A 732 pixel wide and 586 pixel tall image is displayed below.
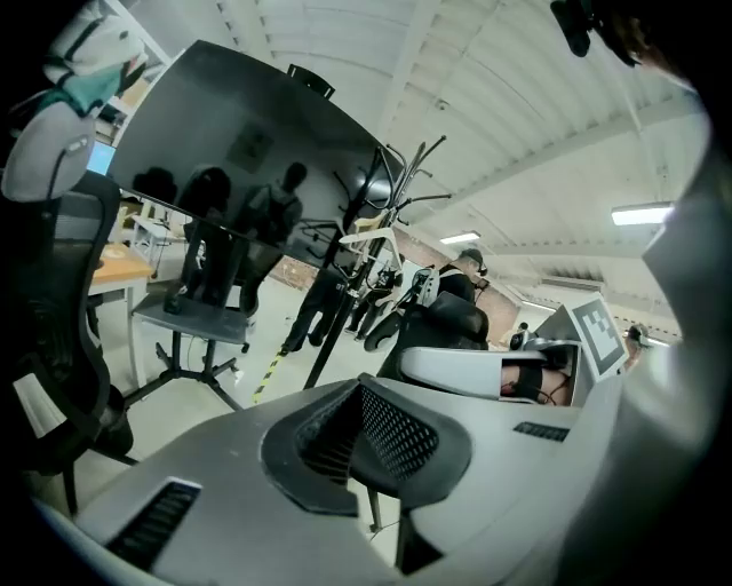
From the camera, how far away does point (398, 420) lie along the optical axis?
0.066 metres

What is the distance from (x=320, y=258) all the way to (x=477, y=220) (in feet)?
11.023

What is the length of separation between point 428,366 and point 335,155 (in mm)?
864

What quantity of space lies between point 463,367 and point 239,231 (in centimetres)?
77.0

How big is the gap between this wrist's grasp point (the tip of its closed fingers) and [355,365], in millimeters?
2166

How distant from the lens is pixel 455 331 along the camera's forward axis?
0.858 m

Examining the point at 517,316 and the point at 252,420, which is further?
the point at 517,316

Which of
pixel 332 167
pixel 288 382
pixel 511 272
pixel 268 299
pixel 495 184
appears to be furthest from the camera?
pixel 511 272

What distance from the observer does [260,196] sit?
0.564m

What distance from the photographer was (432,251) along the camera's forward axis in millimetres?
4366

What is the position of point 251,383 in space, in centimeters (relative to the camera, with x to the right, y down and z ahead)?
(-84.6, 72.4, 107.5)

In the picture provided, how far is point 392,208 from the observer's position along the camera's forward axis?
657mm

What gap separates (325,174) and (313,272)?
3573 mm

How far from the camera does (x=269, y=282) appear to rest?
12.013 ft

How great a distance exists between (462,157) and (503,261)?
3097 mm

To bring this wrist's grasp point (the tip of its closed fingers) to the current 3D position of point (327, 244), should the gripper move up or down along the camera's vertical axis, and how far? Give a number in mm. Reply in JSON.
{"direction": "up", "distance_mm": 262}

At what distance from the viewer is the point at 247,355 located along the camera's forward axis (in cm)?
133.4

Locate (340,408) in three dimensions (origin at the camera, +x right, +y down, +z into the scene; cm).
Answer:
(-1.2, 6.3, 8.0)

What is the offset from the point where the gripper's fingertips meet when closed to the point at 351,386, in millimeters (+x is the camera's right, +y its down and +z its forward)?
(-15, 4, -16)

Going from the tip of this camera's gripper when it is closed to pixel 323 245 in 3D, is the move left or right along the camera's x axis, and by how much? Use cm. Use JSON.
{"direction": "left", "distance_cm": 19.3}

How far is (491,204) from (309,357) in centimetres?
340.7

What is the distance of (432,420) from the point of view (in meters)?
0.054

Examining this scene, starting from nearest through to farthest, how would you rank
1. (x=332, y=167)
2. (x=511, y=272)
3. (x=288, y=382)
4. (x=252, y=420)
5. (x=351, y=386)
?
(x=252, y=420) < (x=351, y=386) < (x=332, y=167) < (x=288, y=382) < (x=511, y=272)

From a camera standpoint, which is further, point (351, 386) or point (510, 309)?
point (510, 309)

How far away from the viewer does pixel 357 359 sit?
87.86 inches

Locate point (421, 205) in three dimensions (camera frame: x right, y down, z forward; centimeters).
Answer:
(123.8, -176.1, 334.2)
